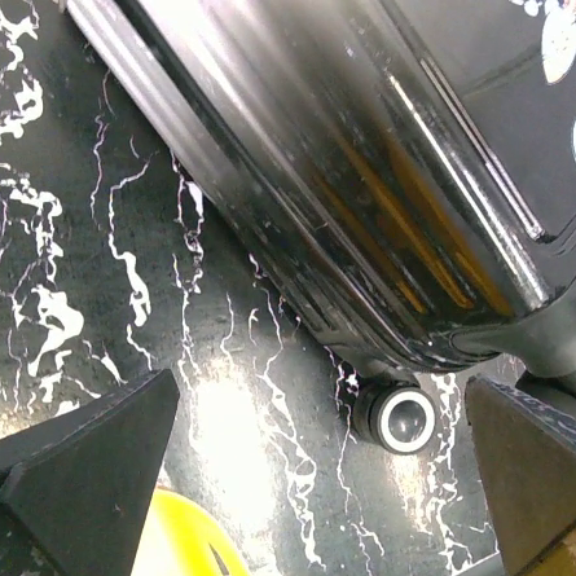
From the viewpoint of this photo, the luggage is 20 centimeters away.
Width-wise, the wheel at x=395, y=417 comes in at 6 centimeters.
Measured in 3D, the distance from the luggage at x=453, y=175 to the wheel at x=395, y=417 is 23 centimeters.
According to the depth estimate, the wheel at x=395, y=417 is 39 centimeters from the camera.
